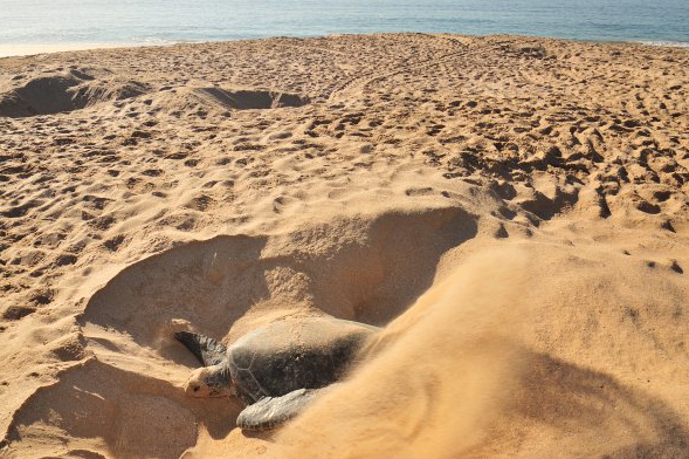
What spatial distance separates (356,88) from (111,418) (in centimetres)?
732

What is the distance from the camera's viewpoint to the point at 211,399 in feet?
10.2

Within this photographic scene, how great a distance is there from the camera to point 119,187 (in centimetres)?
496

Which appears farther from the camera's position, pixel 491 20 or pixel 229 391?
pixel 491 20

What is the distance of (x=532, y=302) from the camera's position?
9.96 ft

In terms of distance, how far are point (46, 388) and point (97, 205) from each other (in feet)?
7.64

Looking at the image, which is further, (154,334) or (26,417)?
(154,334)

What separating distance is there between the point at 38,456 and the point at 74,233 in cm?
235

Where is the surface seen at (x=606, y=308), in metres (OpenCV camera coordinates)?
(1.61, 0.49, 2.96)

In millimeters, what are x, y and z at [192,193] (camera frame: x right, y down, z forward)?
(-1493, -344, 4765)

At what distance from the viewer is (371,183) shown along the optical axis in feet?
15.7

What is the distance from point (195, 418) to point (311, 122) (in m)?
4.71

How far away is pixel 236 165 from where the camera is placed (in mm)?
5397

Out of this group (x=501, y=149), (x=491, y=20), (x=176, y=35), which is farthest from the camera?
(x=491, y=20)

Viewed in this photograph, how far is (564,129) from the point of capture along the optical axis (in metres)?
6.21

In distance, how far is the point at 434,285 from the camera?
3668mm

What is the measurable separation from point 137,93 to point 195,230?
5.27 m

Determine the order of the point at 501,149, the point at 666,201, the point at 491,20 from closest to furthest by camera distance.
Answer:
the point at 666,201 < the point at 501,149 < the point at 491,20

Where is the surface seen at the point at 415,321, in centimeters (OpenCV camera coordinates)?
(47, 61, 316)

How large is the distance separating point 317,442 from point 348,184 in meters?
2.82

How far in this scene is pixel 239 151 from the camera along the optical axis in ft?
19.1

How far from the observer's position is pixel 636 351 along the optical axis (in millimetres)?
2683
